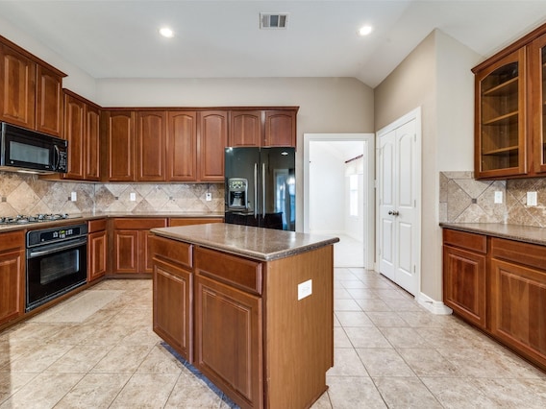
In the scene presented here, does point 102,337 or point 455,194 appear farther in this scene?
point 455,194

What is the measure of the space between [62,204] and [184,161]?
1.74m

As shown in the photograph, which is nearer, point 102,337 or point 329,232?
point 102,337

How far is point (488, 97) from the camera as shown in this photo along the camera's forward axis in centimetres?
265

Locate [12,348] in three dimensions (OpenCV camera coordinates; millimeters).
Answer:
(-2043, 1131, 1977)

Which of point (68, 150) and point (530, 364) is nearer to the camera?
point (530, 364)

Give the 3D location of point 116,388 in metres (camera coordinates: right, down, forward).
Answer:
(-0.98, 1.15, 1.61)

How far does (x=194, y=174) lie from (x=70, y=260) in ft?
6.18

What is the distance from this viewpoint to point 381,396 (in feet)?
5.24

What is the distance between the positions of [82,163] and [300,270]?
11.6 feet

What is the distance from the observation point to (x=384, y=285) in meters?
3.60

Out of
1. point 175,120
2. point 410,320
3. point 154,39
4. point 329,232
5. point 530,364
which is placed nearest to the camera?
point 530,364

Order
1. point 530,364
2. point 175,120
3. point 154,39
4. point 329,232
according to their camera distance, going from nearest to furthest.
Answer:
point 530,364 < point 154,39 < point 175,120 < point 329,232

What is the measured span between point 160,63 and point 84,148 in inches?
63.3

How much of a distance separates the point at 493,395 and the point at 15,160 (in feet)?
13.7

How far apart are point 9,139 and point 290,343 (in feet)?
9.98

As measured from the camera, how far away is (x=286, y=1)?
2581mm

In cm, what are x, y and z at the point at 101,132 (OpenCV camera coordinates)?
(-257, -107, 383)

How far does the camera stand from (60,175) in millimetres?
3143

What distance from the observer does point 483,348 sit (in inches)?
83.9

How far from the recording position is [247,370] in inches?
50.5

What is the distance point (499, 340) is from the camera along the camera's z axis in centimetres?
216

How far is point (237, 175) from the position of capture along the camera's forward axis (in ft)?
12.2
